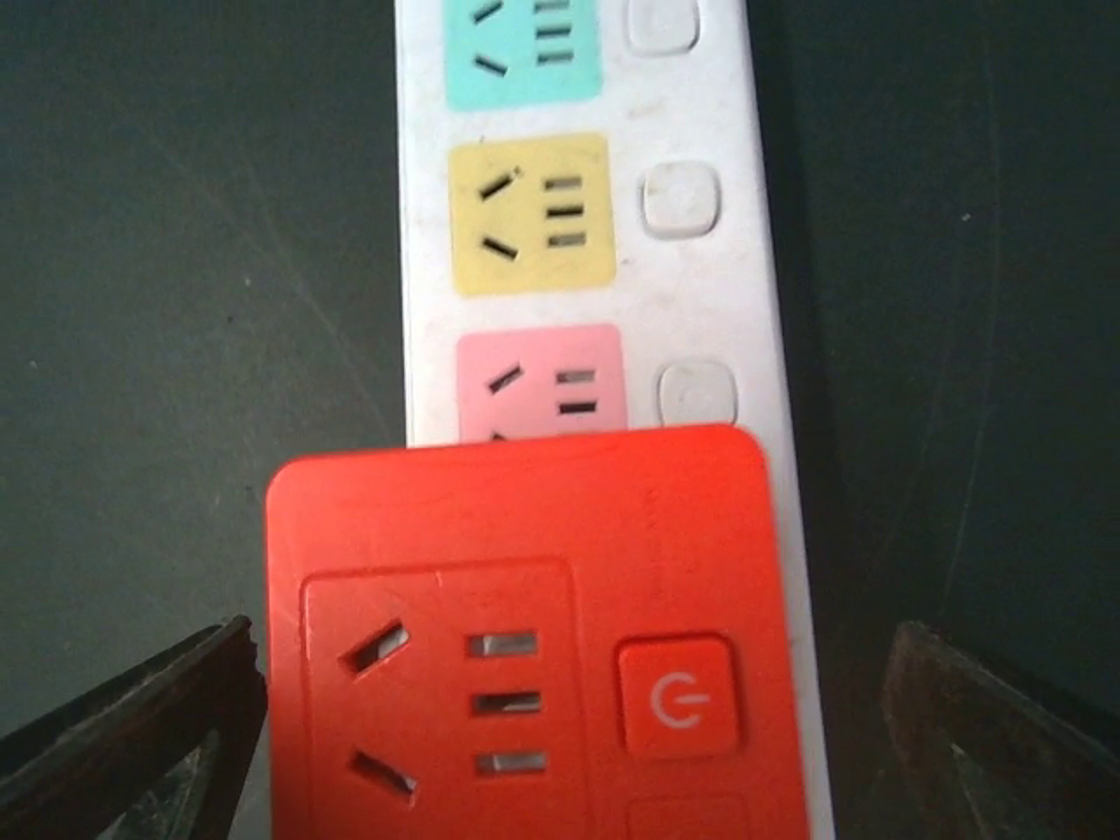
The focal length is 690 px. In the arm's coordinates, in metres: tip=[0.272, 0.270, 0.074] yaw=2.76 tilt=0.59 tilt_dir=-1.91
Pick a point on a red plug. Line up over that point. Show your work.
Red plug: pixel (527, 634)
Going straight down, the gripper lands at: (572, 660)
Offset right in the picture ≈ -0.005 m
Offset up in the picture ≈ 0.007 m
Picture right, in the arm's axes = (cos(yaw), sin(yaw)) = (cos(2.76), sin(2.76)) = (-0.928, 0.372)
Picture up, in the arm's axes = (-sin(yaw), cos(yaw)) = (-0.372, -0.928)
Move = offset right × picture right + offset up × picture up = -0.005 × (-0.928, 0.372) + 0.007 × (-0.372, -0.928) = (0.002, -0.008) m
Target = tip + move = (0.272, 0.270) + (0.002, -0.008) = (0.274, 0.262) m
Length of the move = √(0.002² + (-0.008)²) = 0.008 m
Lined up before the move (within 0.02 m)? 0.008 < 0.02, so yes
